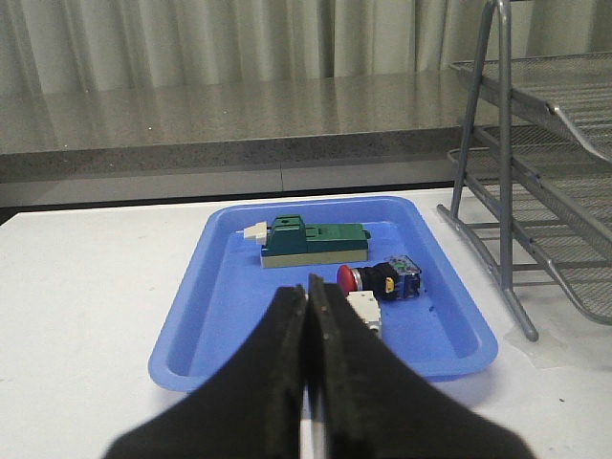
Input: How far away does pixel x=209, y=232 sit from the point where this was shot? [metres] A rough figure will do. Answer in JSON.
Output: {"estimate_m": 0.55}
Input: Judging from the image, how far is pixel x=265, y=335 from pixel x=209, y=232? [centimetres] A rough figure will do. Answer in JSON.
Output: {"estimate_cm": 48}
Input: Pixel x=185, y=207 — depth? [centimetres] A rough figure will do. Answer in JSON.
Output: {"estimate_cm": 71}
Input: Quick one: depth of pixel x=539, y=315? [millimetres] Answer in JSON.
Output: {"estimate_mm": 425}
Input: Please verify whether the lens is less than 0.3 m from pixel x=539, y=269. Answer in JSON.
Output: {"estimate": false}
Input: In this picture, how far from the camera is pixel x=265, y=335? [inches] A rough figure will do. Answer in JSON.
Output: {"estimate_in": 4}
